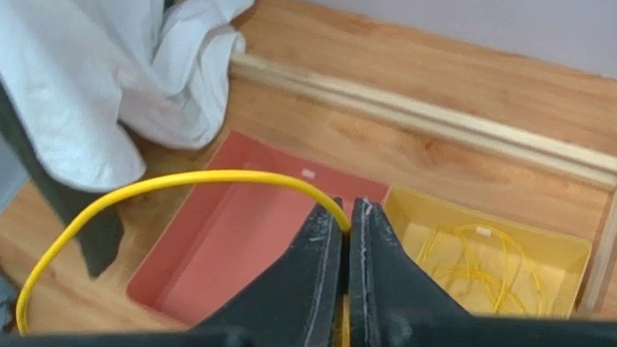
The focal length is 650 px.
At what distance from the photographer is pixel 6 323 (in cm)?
65.8

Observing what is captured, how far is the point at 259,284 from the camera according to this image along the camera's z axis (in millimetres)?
97

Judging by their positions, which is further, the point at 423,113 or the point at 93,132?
the point at 423,113

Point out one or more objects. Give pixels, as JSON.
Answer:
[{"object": "yellow cable", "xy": [163, 181]}]

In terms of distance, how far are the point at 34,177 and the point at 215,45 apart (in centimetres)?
28.4

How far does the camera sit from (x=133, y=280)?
24.03 inches

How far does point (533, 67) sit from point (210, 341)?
2.415ft

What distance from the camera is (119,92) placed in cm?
52.7

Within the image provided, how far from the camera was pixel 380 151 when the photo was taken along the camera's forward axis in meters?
0.698

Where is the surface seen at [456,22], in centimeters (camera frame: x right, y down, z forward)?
(17.3, -17.6, 73.3)

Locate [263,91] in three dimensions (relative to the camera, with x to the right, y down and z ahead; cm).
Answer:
(-5.3, -10.0, 77.6)

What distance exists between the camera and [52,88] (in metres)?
0.440

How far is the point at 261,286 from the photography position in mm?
95

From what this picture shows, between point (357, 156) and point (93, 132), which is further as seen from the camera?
point (357, 156)

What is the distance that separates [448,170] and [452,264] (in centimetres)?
10.6

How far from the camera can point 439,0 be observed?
71.5 cm

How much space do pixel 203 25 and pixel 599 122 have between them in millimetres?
446

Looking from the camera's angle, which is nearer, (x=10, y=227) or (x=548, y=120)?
(x=548, y=120)
